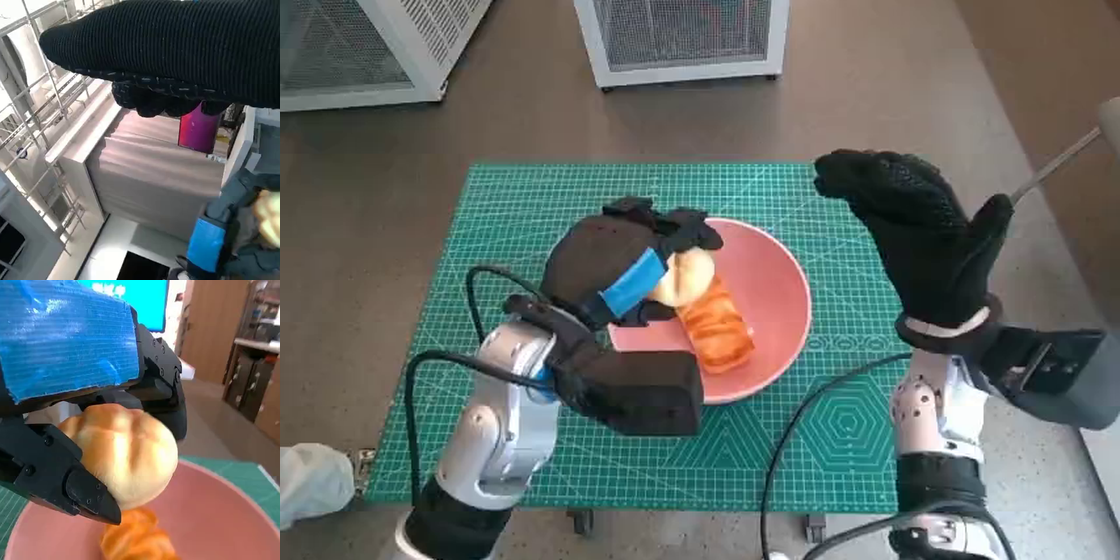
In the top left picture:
Prompt: Can you tell how far the spot at pixel (147, 29) is from the camera?
Response: 0.096 metres

Prompt: Please identify which of the spot at pixel (165, 57) and the spot at pixel (228, 233) is nearest the camera.
Response: The spot at pixel (165, 57)

Prompt: Camera distance of the spot at pixel (242, 266)?
Response: 0.255 metres

